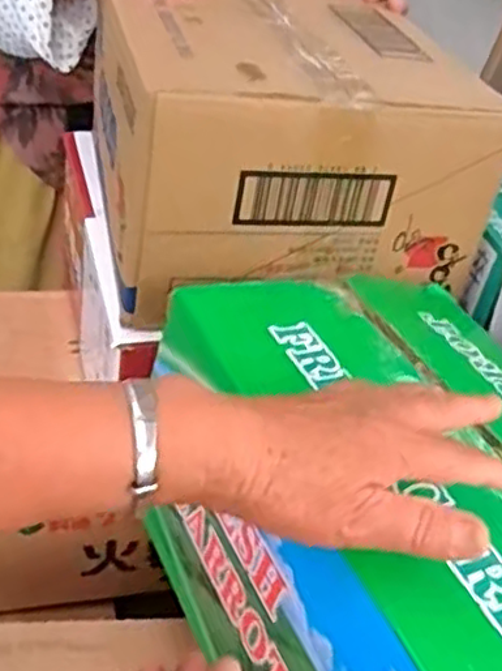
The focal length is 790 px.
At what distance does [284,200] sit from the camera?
58.7 centimetres

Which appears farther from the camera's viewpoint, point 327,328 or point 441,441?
point 327,328

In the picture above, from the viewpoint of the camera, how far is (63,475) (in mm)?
294

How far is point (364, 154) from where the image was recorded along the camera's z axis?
0.58 m

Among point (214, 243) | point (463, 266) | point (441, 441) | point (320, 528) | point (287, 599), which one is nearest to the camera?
point (320, 528)

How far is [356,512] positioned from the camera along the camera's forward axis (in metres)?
0.33

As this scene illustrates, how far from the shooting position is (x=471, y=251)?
66.8 centimetres

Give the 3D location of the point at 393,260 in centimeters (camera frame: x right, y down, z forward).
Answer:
(11.6, -6.1, 64.7)

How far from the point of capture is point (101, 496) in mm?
303

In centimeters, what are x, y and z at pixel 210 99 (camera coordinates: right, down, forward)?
(-2.7, -15.6, 52.1)

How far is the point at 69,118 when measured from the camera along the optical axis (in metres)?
1.02

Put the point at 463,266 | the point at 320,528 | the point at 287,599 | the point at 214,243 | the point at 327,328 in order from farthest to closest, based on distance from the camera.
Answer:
the point at 463,266 → the point at 214,243 → the point at 327,328 → the point at 287,599 → the point at 320,528

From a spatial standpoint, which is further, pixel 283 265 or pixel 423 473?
pixel 283 265

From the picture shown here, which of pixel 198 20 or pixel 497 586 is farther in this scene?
pixel 198 20

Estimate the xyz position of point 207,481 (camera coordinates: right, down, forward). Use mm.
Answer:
(-17, 57, 317)

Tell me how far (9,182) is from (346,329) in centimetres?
74.8

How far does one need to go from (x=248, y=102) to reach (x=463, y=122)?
0.552 ft

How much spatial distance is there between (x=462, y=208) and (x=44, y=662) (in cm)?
46.9

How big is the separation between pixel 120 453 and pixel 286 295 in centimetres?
27.3

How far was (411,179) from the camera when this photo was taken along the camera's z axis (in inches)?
23.81

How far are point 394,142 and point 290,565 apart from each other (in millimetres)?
323

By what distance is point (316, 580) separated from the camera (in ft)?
1.32

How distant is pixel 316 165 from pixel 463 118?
0.378ft
